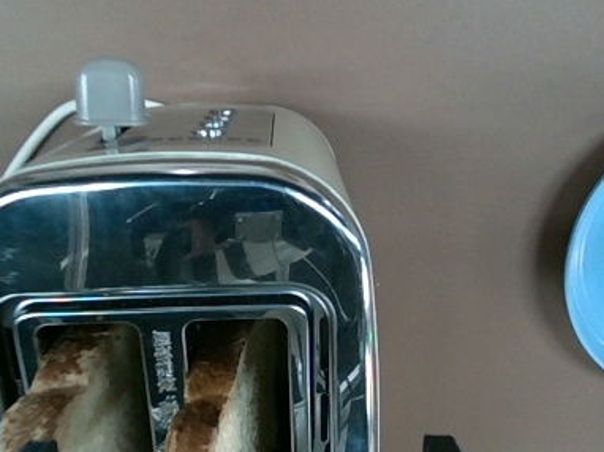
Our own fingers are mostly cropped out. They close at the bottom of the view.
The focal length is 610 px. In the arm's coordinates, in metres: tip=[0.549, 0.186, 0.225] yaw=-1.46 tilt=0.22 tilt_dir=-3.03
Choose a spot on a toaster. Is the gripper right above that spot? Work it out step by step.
Toaster: at (174, 218)
Spot straight below the gripper: (254, 331)
Offset right in the image ≈ -0.024 m
Offset up in the image ≈ 0.049 m
Image right, in the arm's axes = (cos(yaw), sin(yaw)) = (cos(-1.46), sin(-1.46)) = (0.111, -0.994)
Image up, in the arm's axes = (-sin(yaw), cos(yaw)) = (0.994, 0.111)
Move = offset right × image right + offset up × image up = -0.024 × (0.111, -0.994) + 0.049 × (0.994, 0.111) = (0.046, 0.029) m
New position = tip + move = (0.549, 0.186) + (0.046, 0.029) = (0.595, 0.215) m
Length of the move = √(0.046² + 0.029²) = 0.054 m
Lined up (within 0.02 m)? 0.054 ≥ 0.02, so no
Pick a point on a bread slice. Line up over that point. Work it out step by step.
Bread slice: at (83, 402)
Spot straight below the gripper: (254, 331)
Offset right in the image ≈ -0.057 m
Offset up in the image ≈ -0.011 m
Image right, in the arm's axes = (cos(yaw), sin(yaw)) = (cos(-1.46), sin(-1.46)) = (0.111, -0.994)
Image up, in the arm's axes = (-sin(yaw), cos(yaw)) = (0.994, 0.111)
Move = offset right × image right + offset up × image up = -0.057 × (0.111, -0.994) + (-0.011) × (0.994, 0.111) = (-0.017, 0.055) m
New position = tip + move = (0.549, 0.186) + (-0.017, 0.055) = (0.532, 0.241) m
Length of the move = √((-0.017)² + 0.055²) = 0.058 m
Already lined up (within 0.02 m)? 0.058 ≥ 0.02, so no
